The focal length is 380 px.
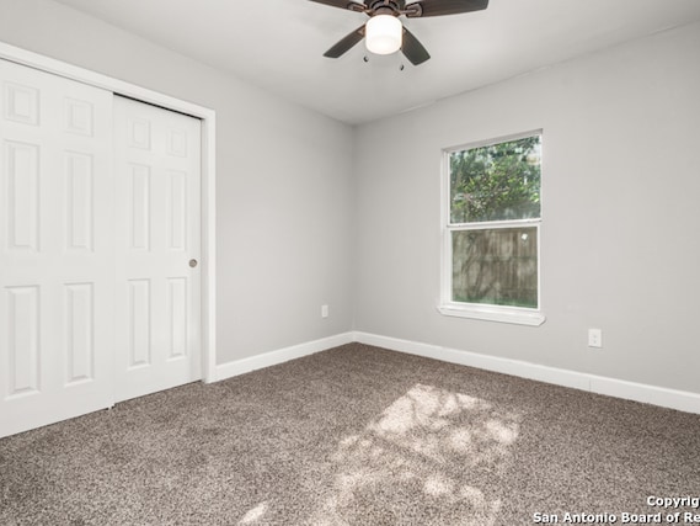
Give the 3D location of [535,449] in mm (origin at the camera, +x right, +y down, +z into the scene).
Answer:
(951, 951, 1912)

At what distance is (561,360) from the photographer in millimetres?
2862

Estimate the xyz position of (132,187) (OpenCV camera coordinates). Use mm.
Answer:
(-1501, -517, 2672)

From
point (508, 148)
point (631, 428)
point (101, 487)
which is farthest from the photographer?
point (508, 148)

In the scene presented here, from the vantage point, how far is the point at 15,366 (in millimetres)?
2193

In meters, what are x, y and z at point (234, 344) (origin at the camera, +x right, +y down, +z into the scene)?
(-0.96, 0.68, 3.21)

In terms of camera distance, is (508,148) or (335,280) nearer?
(508,148)

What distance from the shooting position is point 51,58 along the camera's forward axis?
7.44 ft

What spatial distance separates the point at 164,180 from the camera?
2830mm

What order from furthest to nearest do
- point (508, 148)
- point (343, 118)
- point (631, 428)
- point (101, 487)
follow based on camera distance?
point (343, 118) → point (508, 148) → point (631, 428) → point (101, 487)

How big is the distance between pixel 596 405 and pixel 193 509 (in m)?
2.42

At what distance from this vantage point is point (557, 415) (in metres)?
2.30

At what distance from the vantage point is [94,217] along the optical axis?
2.47m

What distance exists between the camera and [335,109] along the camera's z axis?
3810mm

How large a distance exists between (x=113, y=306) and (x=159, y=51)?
1.80 metres

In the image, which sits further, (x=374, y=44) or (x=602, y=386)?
(x=602, y=386)

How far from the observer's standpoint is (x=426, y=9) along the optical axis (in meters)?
1.91

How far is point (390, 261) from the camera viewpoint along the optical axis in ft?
13.1

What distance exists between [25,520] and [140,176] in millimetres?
2022

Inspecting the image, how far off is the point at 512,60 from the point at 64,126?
120 inches

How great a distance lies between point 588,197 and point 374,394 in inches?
83.2

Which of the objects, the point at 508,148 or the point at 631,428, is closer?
the point at 631,428

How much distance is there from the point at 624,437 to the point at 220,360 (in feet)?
9.09
